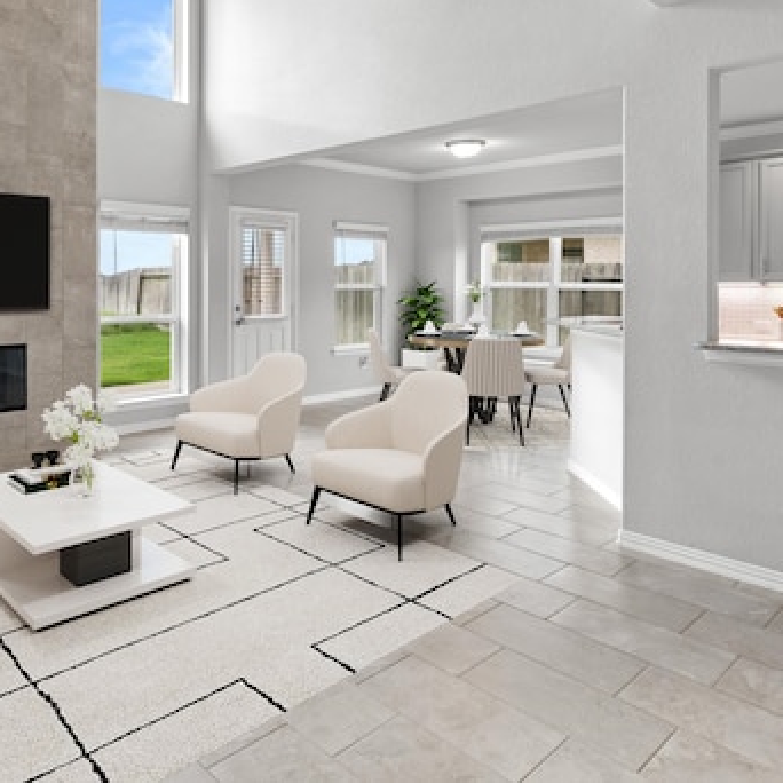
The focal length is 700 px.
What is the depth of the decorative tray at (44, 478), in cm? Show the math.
Edge pixels: (9, 480), (72, 473)
True size ≈ 30.8 cm
Size in pixels = sqrt((72 - 9)^2 + (480 - 473)^2) = 63 px
Depth = focal length * true size / size in pixels = 700 * 30.8 / 63 = 342.2 cm
